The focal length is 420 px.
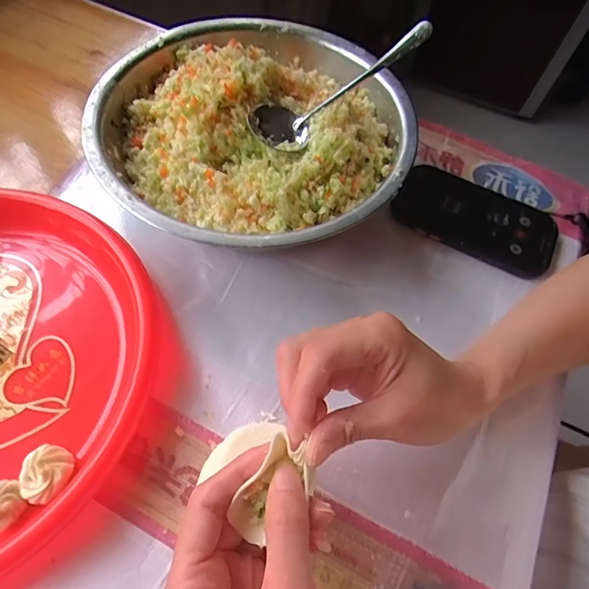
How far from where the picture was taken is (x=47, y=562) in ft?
0.856

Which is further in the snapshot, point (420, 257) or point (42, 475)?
point (420, 257)

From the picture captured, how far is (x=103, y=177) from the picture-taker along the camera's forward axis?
326 millimetres

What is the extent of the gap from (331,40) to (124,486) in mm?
441

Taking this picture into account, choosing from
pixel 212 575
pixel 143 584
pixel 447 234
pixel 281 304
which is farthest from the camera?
pixel 447 234

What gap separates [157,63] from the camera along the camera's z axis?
0.423 meters

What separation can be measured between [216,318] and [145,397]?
8.5cm

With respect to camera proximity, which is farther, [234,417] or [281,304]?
[281,304]

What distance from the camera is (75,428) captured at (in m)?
0.298

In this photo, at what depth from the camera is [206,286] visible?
367 millimetres

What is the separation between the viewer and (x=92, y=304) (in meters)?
0.342

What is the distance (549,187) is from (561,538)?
1.100 ft

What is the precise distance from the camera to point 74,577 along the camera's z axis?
10.17 inches

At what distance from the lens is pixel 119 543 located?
0.270 metres

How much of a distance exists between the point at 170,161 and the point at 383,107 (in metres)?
0.210

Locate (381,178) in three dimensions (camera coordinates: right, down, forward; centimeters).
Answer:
(7.6, -10.1, 37.0)

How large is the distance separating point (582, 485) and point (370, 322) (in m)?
0.252

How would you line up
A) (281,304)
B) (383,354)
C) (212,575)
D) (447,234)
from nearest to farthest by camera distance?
(212,575)
(383,354)
(281,304)
(447,234)

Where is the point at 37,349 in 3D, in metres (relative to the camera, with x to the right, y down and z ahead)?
(-0.198, 0.043, 0.328)

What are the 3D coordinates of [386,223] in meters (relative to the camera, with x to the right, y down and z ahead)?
(0.087, -0.068, 0.405)

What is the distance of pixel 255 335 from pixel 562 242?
0.319m

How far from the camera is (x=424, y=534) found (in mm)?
284

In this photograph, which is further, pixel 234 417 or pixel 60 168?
pixel 60 168
